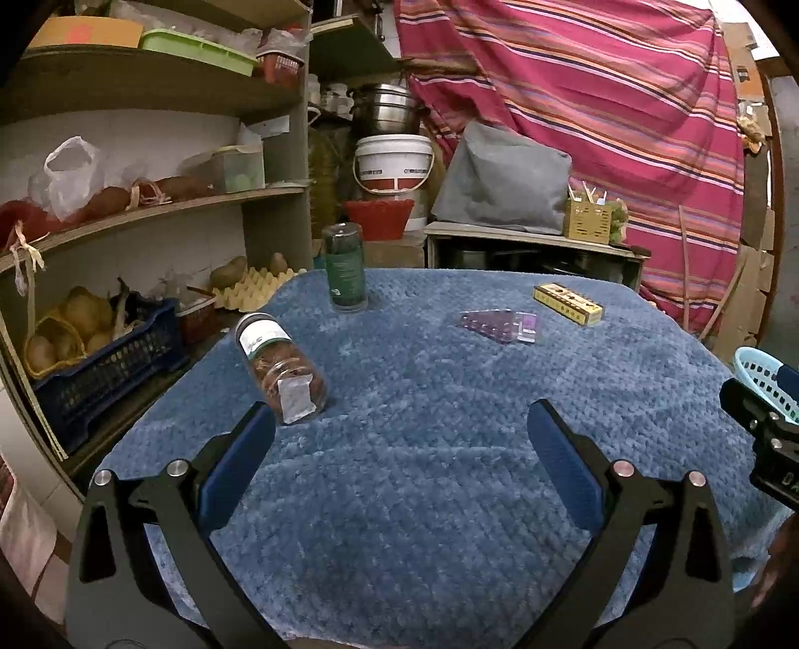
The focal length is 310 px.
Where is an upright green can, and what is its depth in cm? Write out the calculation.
Pixel: (345, 266)
Endpoints: (341, 223), (348, 310)
Size in the image = √((348 - 341)² + (310 - 223)²) = 87 px
Actual size ≈ 13.1 cm
Depth = focal length · actual size / size in the image = 310 · 13.1 / 87 = 46.7 cm
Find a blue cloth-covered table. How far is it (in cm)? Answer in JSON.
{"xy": [425, 449], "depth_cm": 21.7}
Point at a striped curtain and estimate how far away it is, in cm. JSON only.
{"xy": [599, 100], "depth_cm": 88.4}
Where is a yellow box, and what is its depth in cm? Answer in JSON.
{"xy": [568, 303], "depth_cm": 43.5}
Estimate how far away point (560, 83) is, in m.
0.905
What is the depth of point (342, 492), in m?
0.180
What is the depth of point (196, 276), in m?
0.758
